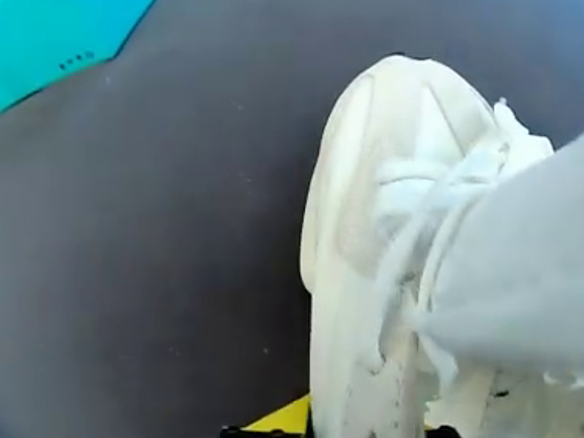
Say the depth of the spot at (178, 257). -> 17.0 centimeters
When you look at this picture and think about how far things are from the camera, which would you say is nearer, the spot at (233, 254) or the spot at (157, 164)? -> the spot at (233, 254)
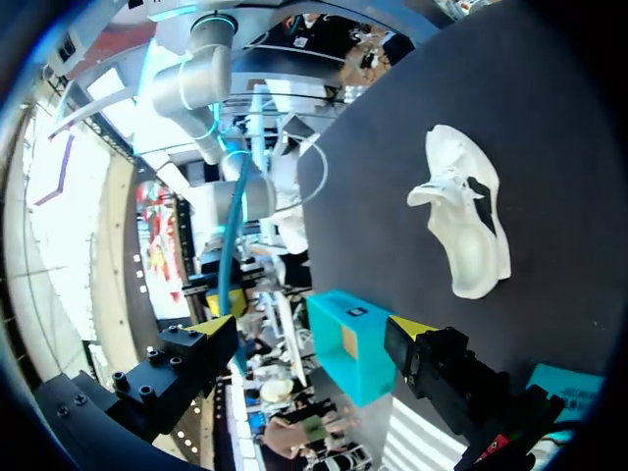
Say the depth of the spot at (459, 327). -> 32.1 centimeters
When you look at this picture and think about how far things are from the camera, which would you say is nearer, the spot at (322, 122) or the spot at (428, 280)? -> the spot at (428, 280)
